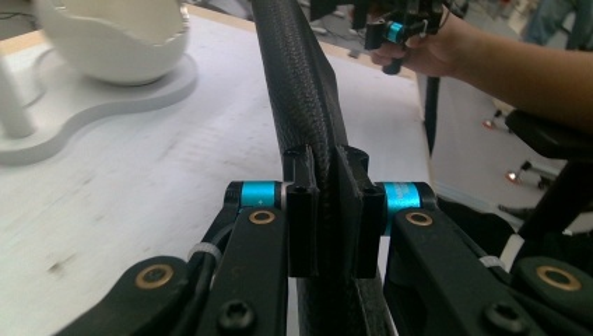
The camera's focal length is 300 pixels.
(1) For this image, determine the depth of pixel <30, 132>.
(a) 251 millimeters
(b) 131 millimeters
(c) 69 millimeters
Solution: a
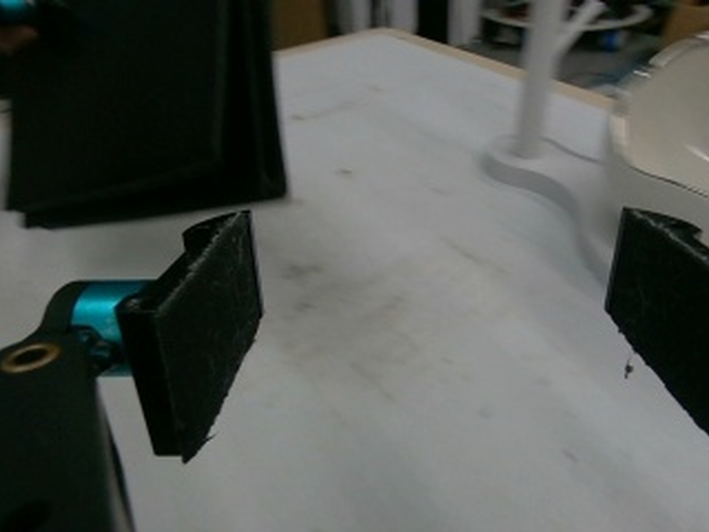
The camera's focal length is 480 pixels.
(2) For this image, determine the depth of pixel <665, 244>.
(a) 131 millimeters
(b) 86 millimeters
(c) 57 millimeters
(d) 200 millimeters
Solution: b
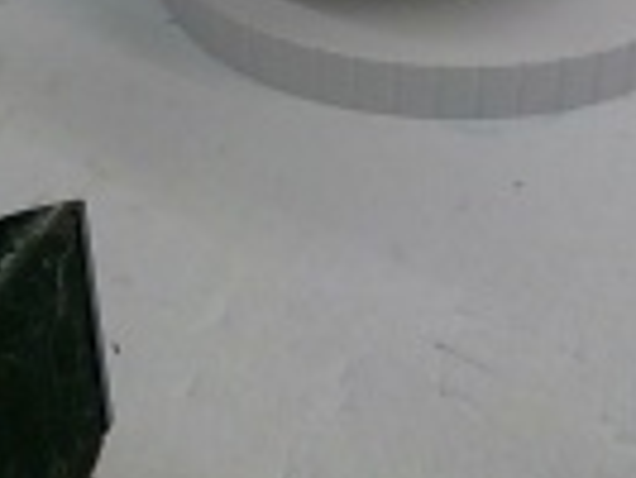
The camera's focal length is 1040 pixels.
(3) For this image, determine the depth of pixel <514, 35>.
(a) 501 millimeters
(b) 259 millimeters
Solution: b
